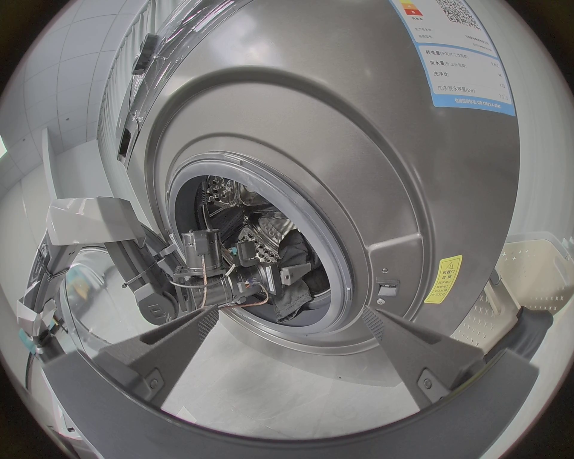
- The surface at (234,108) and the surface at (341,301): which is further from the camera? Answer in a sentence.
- Comparing the surface at (341,301) and the surface at (234,108), the more distant object is the surface at (341,301).
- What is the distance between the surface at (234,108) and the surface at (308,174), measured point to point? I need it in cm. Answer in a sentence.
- In the real scene, the surface at (234,108) and the surface at (308,174) are separated by 8.0 cm, point to point.
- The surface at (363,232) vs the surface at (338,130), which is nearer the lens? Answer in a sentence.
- Looking at the surface at (363,232) and the surface at (338,130), what sits nearer the lens is the surface at (338,130).
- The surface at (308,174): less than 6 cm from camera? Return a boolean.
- false
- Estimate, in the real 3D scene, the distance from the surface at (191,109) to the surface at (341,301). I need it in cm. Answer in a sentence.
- A straight line from the surface at (191,109) to the surface at (341,301) would be 24.6 cm long.
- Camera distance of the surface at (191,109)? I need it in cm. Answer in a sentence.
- Measured from the camera, the surface at (191,109) is 11.2 cm away.
